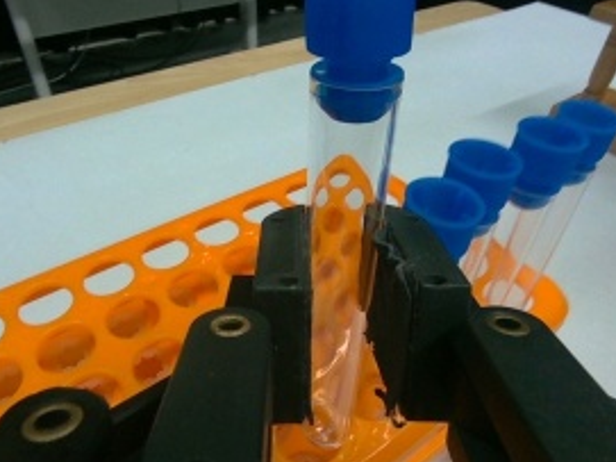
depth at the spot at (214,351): 0.064 metres
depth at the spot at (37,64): 1.471 metres
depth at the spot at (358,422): 0.138 metres
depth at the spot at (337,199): 0.074 metres
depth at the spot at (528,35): 0.523 metres
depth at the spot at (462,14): 0.611 metres
